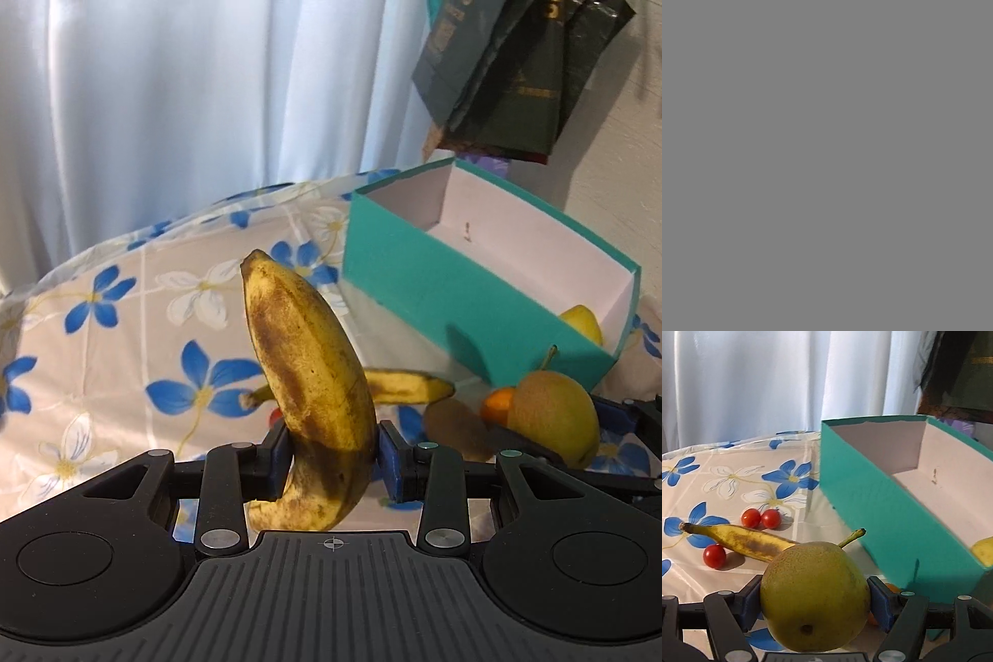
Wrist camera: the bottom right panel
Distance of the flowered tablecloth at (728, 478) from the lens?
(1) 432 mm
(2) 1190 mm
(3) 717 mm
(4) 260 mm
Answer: (1)
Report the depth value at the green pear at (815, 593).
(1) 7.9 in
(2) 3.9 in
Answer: (2)
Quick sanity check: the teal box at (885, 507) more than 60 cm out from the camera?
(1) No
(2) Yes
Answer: (1)
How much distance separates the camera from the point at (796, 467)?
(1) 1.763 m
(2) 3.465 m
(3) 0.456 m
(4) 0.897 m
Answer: (3)
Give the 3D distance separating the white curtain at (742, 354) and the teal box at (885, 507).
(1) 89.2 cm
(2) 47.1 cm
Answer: (2)
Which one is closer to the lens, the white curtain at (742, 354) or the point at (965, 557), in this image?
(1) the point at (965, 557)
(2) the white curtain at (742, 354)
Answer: (1)
